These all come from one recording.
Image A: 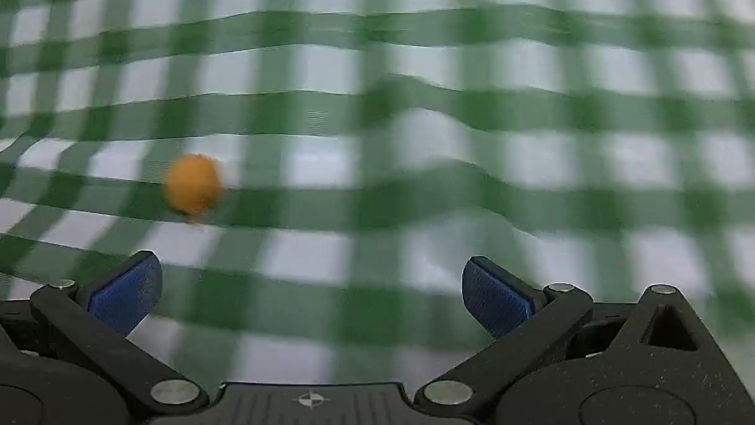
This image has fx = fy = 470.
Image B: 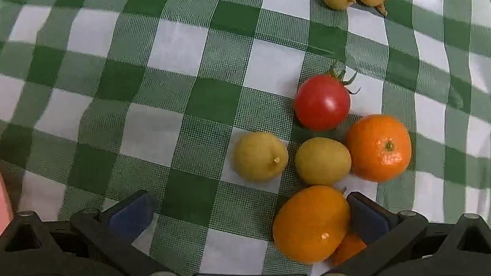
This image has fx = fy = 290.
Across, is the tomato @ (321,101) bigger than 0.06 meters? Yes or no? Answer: no
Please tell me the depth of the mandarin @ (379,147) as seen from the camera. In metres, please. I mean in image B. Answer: 0.143 meters
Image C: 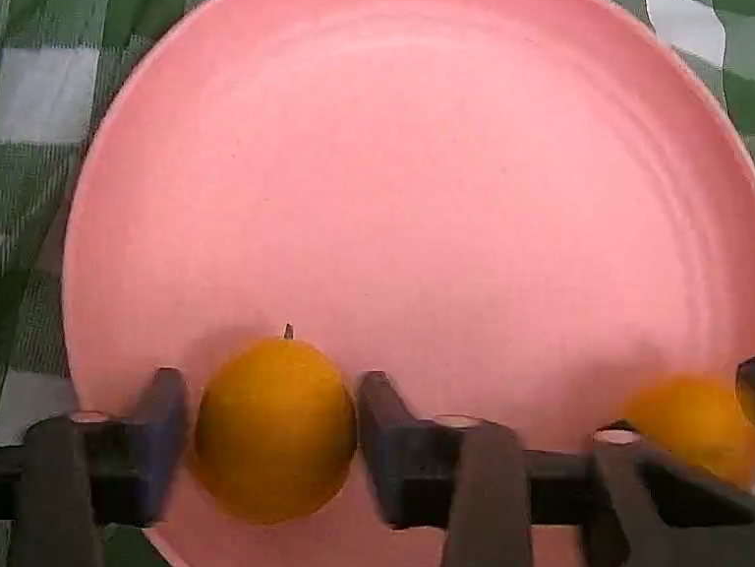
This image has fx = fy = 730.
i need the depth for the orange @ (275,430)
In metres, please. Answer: 0.132 meters
